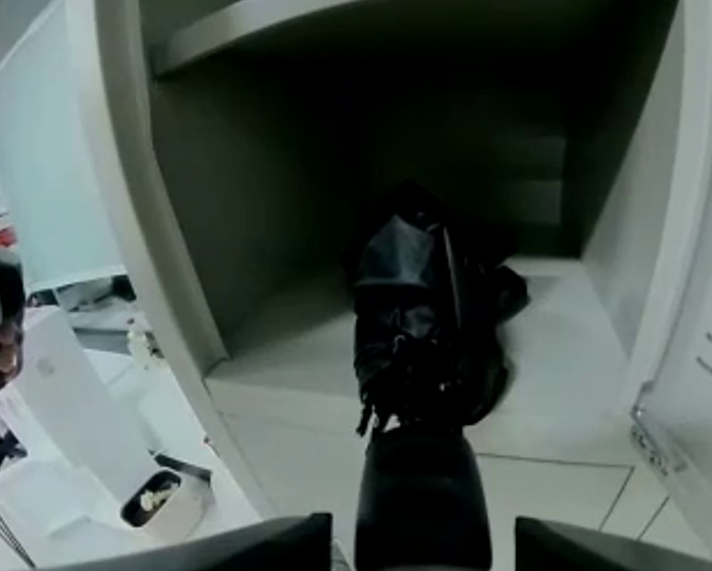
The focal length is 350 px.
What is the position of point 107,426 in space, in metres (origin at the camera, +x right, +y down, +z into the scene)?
(-0.929, 0.471, 1.110)

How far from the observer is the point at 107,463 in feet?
3.455

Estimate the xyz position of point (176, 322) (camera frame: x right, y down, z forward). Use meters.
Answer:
(-0.110, 0.020, 0.207)

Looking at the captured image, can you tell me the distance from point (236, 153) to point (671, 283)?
11.89 inches

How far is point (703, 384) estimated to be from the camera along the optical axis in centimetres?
8.8

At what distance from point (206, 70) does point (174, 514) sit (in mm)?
1273

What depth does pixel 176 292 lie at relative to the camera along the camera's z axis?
0.207m

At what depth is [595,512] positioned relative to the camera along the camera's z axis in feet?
0.479

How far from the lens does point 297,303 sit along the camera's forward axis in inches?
12.08

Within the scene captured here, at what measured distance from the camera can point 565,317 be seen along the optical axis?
21.9 cm

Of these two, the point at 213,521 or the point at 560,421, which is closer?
the point at 560,421

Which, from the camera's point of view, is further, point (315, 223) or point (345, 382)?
point (315, 223)

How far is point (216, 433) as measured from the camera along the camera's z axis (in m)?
0.246

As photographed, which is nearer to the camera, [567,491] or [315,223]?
[567,491]

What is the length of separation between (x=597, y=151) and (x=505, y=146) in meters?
0.206

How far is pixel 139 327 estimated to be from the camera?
154.4 cm

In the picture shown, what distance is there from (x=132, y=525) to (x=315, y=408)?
1.324 metres
